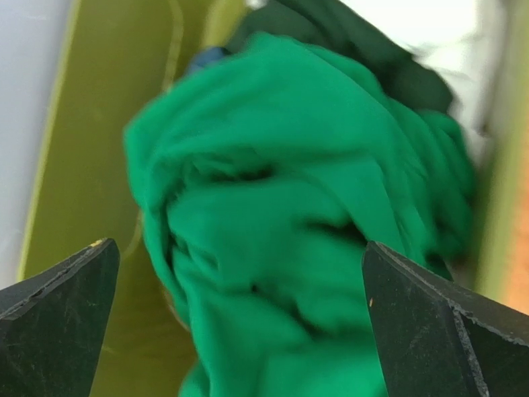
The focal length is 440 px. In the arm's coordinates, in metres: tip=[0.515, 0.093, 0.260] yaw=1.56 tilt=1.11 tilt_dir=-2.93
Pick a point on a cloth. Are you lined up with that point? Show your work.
Cloth: pixel (288, 167)
Going straight down, the gripper lands at: (293, 261)
Error right in the image ≈ 0.002 m
Error up in the image ≈ 0.043 m
Image right, in the arm's axes = (cos(yaw), sin(yaw)) = (cos(1.56), sin(1.56)) = (0.011, 1.000)
Image up, in the arm's axes = (-sin(yaw), cos(yaw)) = (-1.000, 0.011)
Move = error right × image right + error up × image up = 0.002 × (0.011, 1.000) + 0.043 × (-1.000, 0.011) = (-0.043, 0.002) m
New position = tip + move = (0.515, 0.093) + (-0.043, 0.002) = (0.472, 0.095) m
Distance to move = √((-0.043)² + 0.002²) = 0.043 m
Lined up (within 0.02 m)? 0.043 ≥ 0.02, so no
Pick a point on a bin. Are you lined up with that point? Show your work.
Bin: pixel (145, 22)
Going straight down, the gripper lands at: (293, 261)
Error right in the image ≈ -0.143 m
Error up in the image ≈ 0.197 m
Image right, in the arm's axes = (cos(yaw), sin(yaw)) = (cos(1.56), sin(1.56)) = (0.011, 1.000)
Image up, in the arm's axes = (-sin(yaw), cos(yaw)) = (-1.000, 0.011)
Move = error right × image right + error up × image up = -0.143 × (0.011, 1.000) + 0.197 × (-1.000, 0.011) = (-0.199, -0.141) m
New position = tip + move = (0.515, 0.093) + (-0.199, -0.141) = (0.316, -0.048) m
Distance to move = √((-0.199)² + (-0.141)²) = 0.244 m
Lined up (within 0.02 m)? 0.244 ≥ 0.02, so no
